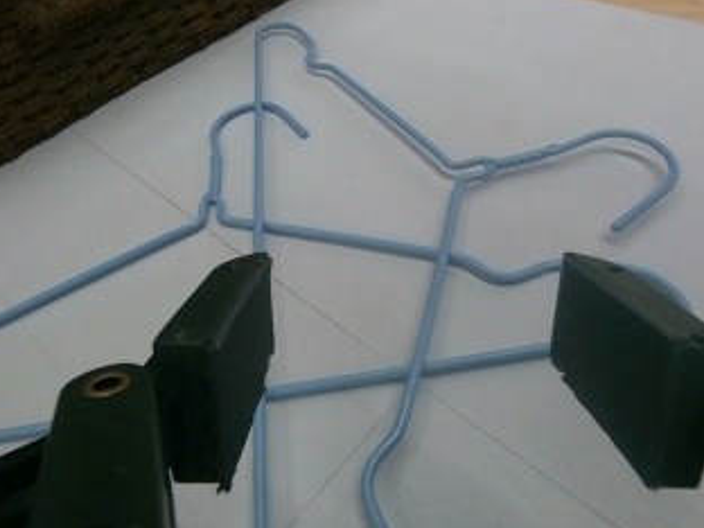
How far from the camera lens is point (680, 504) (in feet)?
0.49

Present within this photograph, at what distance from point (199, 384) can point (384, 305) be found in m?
0.15

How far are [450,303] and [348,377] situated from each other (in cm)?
5.3

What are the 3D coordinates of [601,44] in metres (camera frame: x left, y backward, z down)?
(-0.157, -0.301, -0.138)

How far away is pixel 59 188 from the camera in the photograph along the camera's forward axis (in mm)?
296

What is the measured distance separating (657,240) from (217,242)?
205 millimetres

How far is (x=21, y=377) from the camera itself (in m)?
0.22

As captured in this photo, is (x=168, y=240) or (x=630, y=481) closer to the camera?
(x=630, y=481)

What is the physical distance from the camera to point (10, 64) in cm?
29.6

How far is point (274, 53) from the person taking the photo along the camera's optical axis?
0.35 meters

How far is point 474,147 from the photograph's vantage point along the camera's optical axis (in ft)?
0.86

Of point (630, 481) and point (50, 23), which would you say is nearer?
point (630, 481)

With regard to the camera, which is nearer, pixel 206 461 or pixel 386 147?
pixel 206 461

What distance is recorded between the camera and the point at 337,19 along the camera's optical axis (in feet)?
1.21

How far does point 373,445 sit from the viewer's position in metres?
0.18

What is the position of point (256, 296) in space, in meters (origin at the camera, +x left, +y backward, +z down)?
(0.017, -0.089, 0.006)

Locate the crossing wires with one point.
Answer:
[344,238]

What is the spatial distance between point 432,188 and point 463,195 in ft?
0.05
